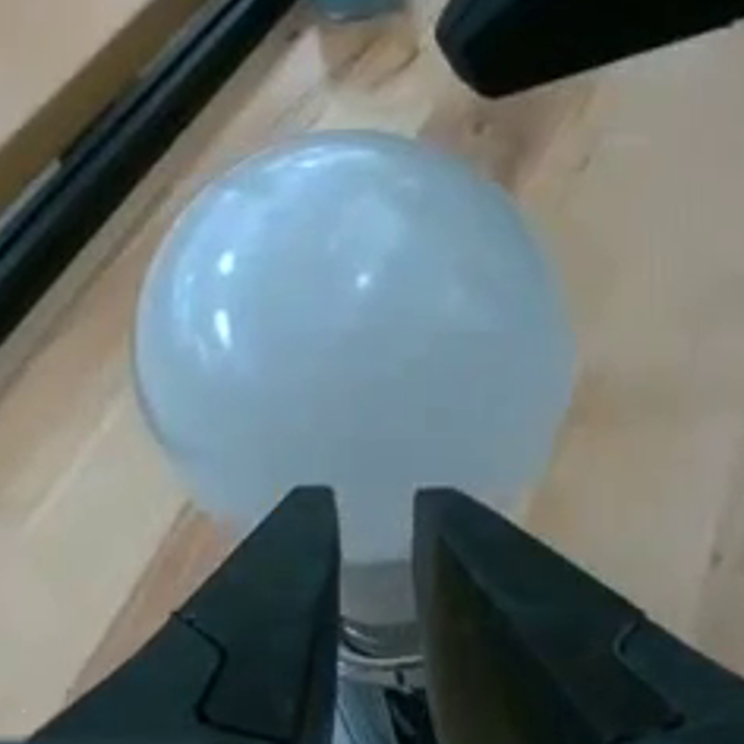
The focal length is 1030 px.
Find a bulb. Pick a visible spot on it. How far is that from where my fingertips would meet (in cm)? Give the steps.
Where the fingertips would meet: pixel (377, 531), depth ≈ 11.0 cm
Bulb: pixel (354, 342), depth ≈ 11.8 cm
Ahead = object depth - fingertip depth = 11.8 - 11.0 = 0.8 cm
Right of the fingertips ≈ -0.2 cm
Down from the fingertips ≈ -2.0 cm
Total distance = sqrt(ahead^2 + right^2 + down^2) = sqrt(0.8^2 + (-0.2)^2 + (-2.0)^2) = 2.2 cm
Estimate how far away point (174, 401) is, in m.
0.126
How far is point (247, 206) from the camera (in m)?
0.127
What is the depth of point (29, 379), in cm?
34.8
